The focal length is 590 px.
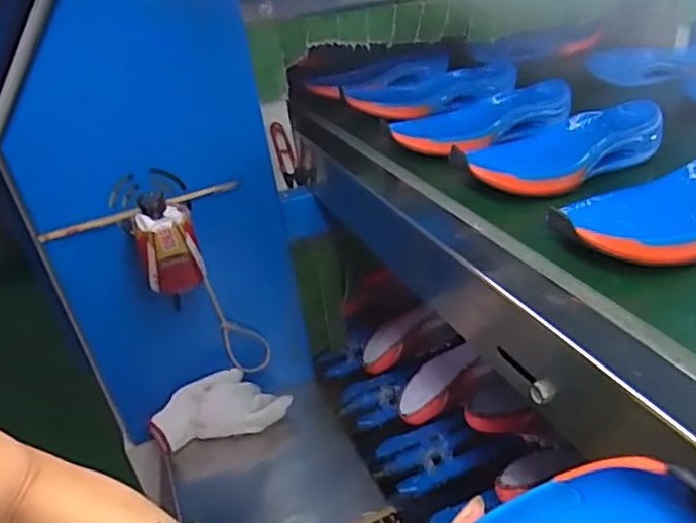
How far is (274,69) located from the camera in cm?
75.5

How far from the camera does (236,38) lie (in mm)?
697

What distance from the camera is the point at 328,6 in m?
0.762

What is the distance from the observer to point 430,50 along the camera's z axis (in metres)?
0.925

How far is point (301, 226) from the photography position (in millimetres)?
829

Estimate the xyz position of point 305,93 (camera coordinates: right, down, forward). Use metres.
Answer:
(-0.062, -0.250, 0.890)

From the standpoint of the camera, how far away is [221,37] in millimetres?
692

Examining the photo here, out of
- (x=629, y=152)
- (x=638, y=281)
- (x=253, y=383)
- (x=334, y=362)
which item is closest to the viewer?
(x=638, y=281)

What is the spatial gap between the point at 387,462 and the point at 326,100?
20.66 inches

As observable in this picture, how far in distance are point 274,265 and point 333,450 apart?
272 mm

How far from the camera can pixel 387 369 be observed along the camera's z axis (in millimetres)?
963

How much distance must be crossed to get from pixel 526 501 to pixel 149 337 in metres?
0.659

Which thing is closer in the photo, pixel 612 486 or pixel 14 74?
pixel 612 486

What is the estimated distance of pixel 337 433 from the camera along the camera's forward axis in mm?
844

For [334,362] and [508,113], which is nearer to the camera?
[508,113]

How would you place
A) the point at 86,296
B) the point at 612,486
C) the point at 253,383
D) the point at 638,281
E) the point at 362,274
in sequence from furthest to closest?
the point at 362,274
the point at 253,383
the point at 86,296
the point at 638,281
the point at 612,486

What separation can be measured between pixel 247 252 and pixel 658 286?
54.5 cm

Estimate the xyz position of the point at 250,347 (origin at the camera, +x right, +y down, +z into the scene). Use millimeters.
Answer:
(-140, 126, 867)

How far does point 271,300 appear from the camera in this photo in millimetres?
861

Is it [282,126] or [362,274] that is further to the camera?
[362,274]

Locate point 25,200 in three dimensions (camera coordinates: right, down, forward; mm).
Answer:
(-358, -68, 695)

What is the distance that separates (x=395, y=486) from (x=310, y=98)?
0.564 m

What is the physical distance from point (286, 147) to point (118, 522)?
562 millimetres
